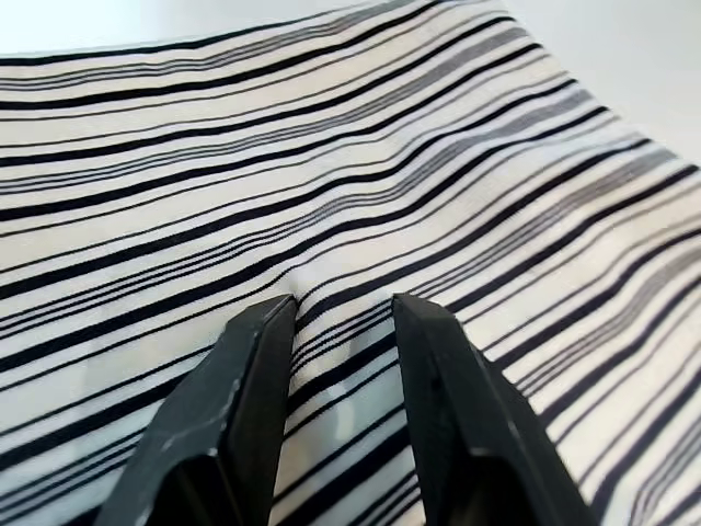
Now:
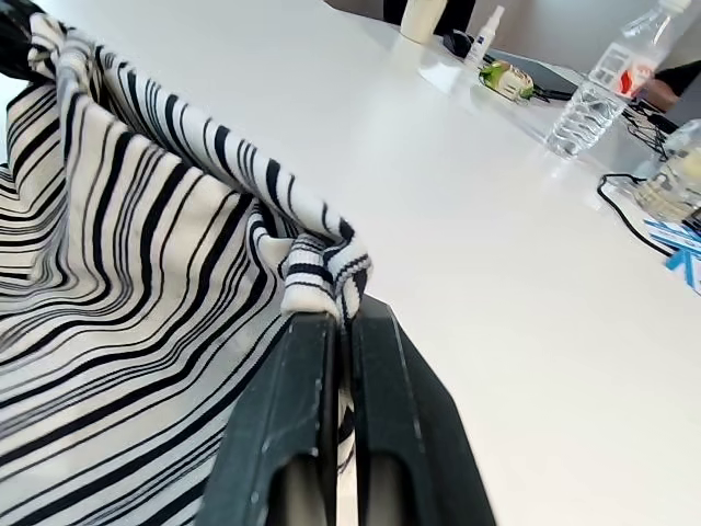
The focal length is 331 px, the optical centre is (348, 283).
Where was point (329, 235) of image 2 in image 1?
moved
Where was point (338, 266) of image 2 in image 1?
moved
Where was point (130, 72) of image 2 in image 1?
out of view
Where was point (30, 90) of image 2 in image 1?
out of view
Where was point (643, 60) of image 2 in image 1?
out of view
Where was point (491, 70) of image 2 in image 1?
out of view
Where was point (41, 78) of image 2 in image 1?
out of view
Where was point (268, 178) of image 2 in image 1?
moved
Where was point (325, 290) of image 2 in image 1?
moved
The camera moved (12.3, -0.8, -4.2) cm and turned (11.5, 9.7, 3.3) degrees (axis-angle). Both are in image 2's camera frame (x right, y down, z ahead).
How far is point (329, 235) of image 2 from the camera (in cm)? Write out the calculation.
Same point in image 1: it moved, so can't triangulate
Depth ≈ 8.8 cm
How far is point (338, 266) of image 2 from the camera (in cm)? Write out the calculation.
Same point in image 1: it moved, so can't triangulate
Depth ≈ 8.1 cm
